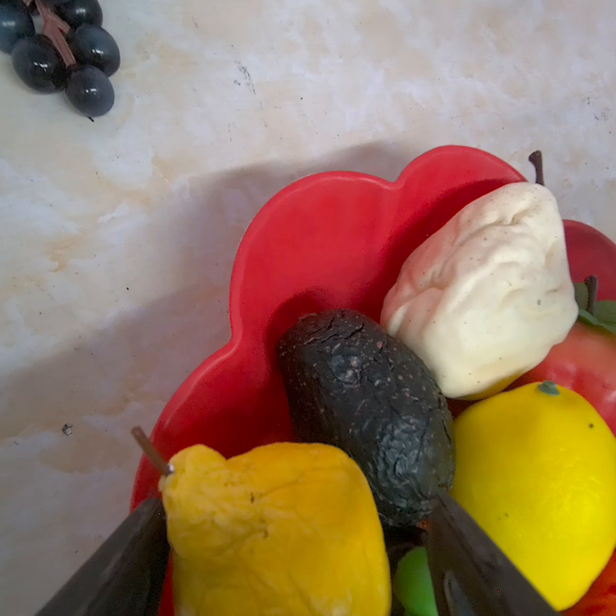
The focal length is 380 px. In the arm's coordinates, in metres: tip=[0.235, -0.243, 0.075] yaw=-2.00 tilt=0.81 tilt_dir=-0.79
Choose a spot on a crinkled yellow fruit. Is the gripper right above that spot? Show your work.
Crinkled yellow fruit: at (274, 531)
Going straight down, the gripper lands at: (292, 521)
Error right in the image ≈ -0.010 m
Error up in the image ≈ 0.002 m
Image right, in the arm's axes = (cos(yaw), sin(yaw)) = (cos(-2.00), sin(-2.00)) = (-0.416, -0.909)
Image up, in the arm's axes = (-sin(yaw), cos(yaw)) = (0.909, -0.416)
Move = error right × image right + error up × image up = -0.010 × (-0.416, -0.909) + 0.002 × (0.909, -0.416) = (0.006, 0.008) m
Goal = tip + move = (0.235, -0.243) + (0.006, 0.008) = (0.241, -0.235) m
Length of the move = √(0.006² + 0.008²) = 0.010 m
Lined up (within 0.02 m)? 0.010 < 0.02, so yes
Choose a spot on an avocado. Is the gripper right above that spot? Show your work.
Avocado: at (365, 396)
Going straight down, the gripper lands at: (292, 521)
Error right in the image ≈ 0.030 m
Error up in the image ≈ 0.030 m
Image right, in the arm's axes = (cos(yaw), sin(yaw)) = (cos(-2.00), sin(-2.00)) = (-0.416, -0.909)
Image up, in the arm's axes = (-sin(yaw), cos(yaw)) = (0.909, -0.416)
Move = error right × image right + error up × image up = 0.030 × (-0.416, -0.909) + 0.030 × (0.909, -0.416) = (0.015, -0.040) m
Goal = tip + move = (0.235, -0.243) + (0.015, -0.040) = (0.250, -0.283) m
Length of the move = √(0.015² + (-0.040)²) = 0.043 m
Lined up (within 0.02 m)? 0.043 ≥ 0.02, so no
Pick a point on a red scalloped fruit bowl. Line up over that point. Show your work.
Red scalloped fruit bowl: at (331, 238)
Going straight down, the gripper lands at: (292, 521)
Error right in the image ≈ 0.027 m
Error up in the image ≈ 0.088 m
Image right, in the arm's axes = (cos(yaw), sin(yaw)) = (cos(-2.00), sin(-2.00)) = (-0.416, -0.909)
Image up, in the arm's axes = (-sin(yaw), cos(yaw)) = (0.909, -0.416)
Move = error right × image right + error up × image up = 0.027 × (-0.416, -0.909) + 0.088 × (0.909, -0.416) = (0.069, -0.061) m
Goal = tip + move = (0.235, -0.243) + (0.069, -0.061) = (0.304, -0.304) m
Length of the move = √(0.069² + (-0.061)²) = 0.092 m
Lined up before the move (within 0.02 m)? 0.092 ≥ 0.02, so no
